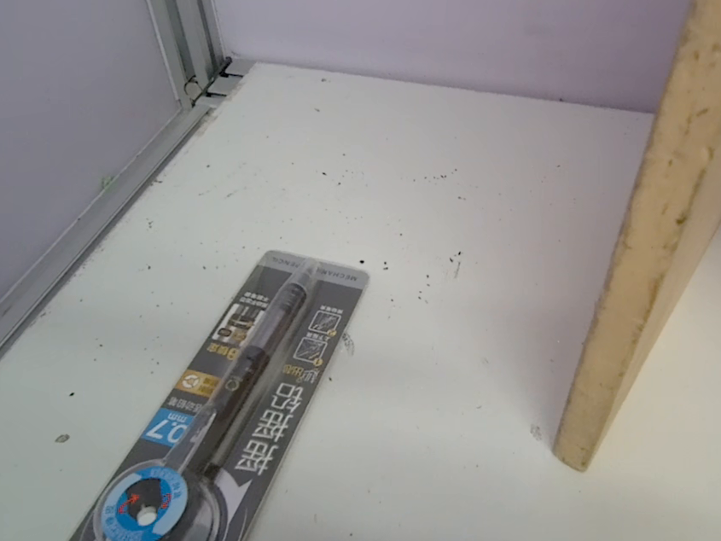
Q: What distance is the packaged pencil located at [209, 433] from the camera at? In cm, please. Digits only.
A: 23.2
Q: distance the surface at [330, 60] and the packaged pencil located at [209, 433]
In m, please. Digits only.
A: 0.330
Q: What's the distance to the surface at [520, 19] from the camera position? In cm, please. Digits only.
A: 40.9
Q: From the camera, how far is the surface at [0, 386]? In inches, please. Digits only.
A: 10.6
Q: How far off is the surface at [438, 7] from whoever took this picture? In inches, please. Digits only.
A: 16.8
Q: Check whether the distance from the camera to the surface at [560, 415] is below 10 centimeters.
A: no
